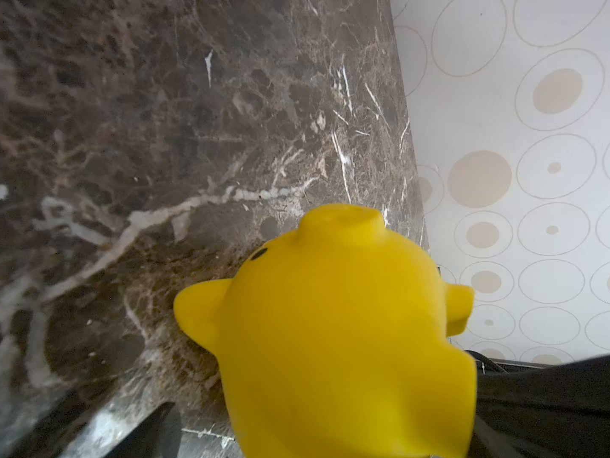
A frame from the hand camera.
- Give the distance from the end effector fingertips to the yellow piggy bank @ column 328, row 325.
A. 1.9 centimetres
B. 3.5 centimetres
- B
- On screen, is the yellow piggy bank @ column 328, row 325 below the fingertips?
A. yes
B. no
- B
